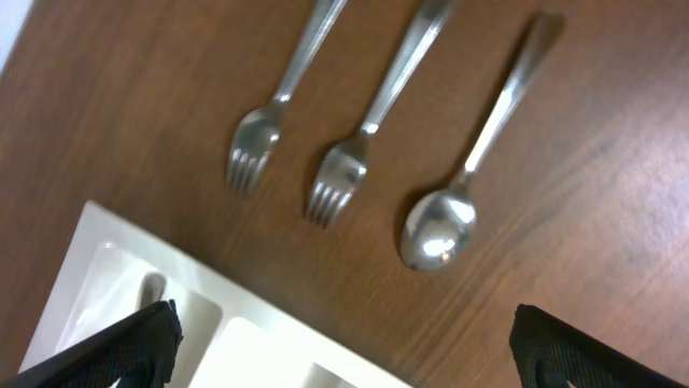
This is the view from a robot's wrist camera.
### To place the spoon handle @ (546, 27) at the thin metal handle @ (328, 17), which direction across the image would it travel, left or right?
left

### Does a 90 millimetres forward stroke of the gripper carry the fingertips past the spoon handle @ (546, 27)? Answer yes or no.
No

